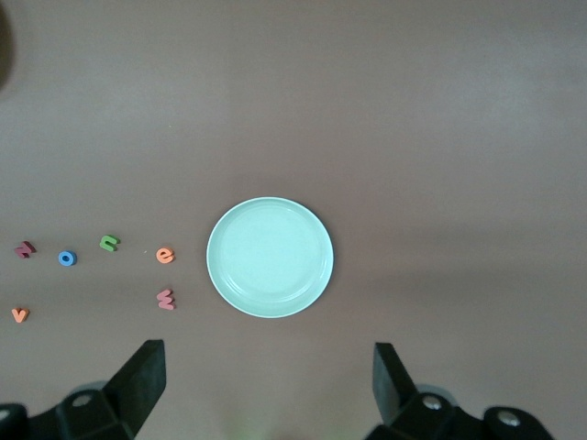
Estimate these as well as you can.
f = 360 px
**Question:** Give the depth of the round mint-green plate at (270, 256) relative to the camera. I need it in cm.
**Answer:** around 57.7 cm

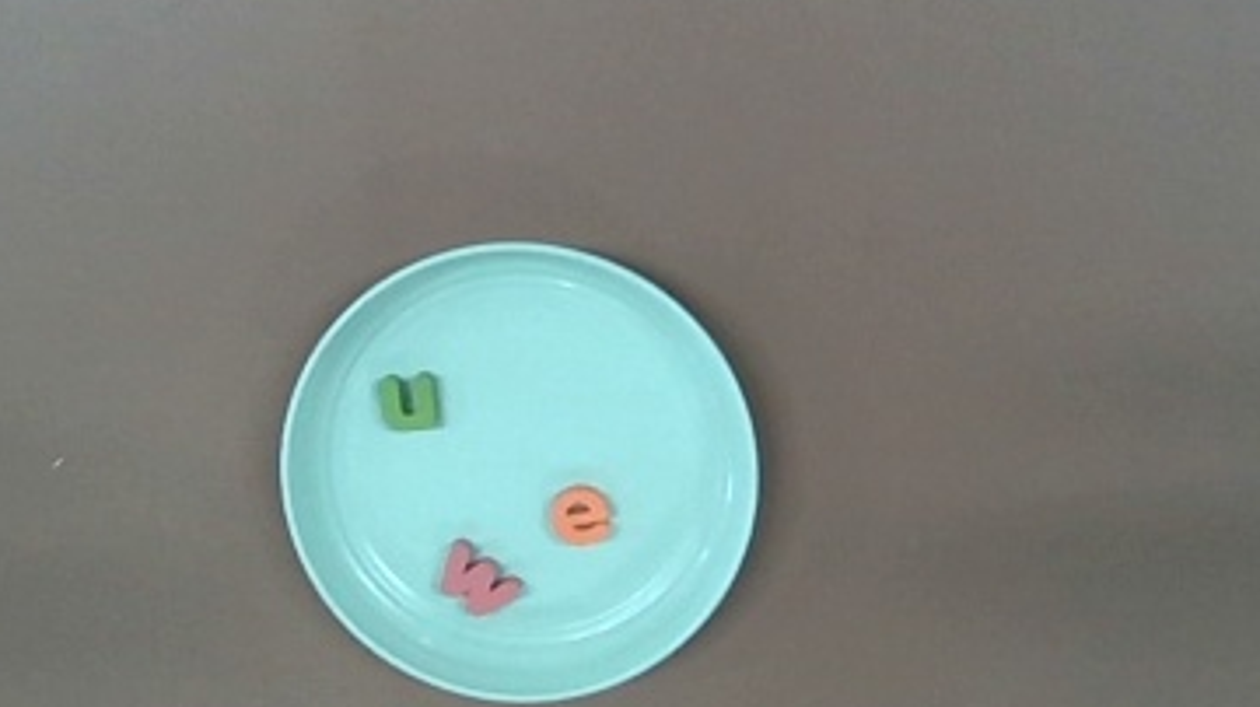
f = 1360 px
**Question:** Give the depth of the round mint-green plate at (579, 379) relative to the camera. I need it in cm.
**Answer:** around 57.3 cm

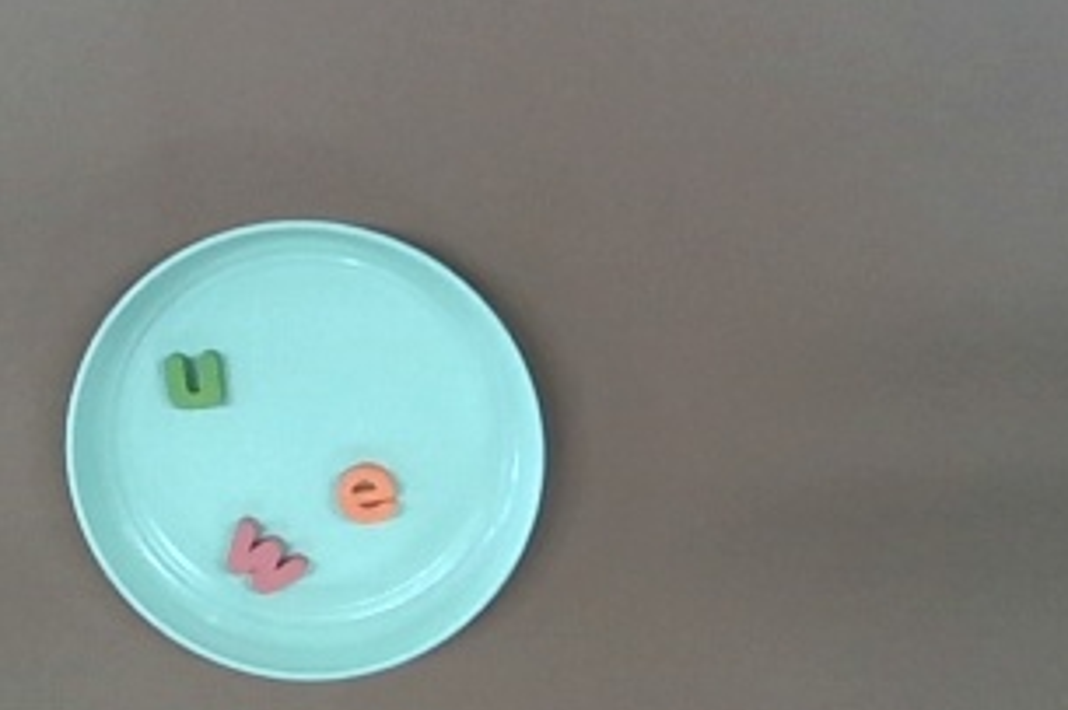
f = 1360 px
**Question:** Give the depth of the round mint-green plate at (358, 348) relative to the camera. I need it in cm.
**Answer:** around 57.1 cm

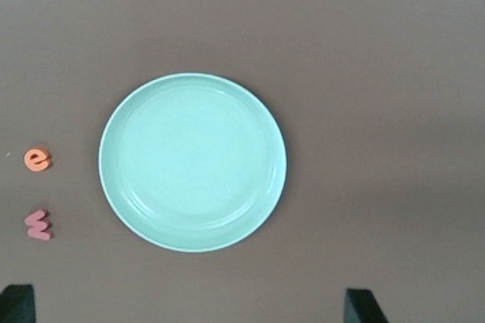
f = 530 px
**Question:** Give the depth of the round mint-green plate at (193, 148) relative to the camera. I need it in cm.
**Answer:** around 57.4 cm

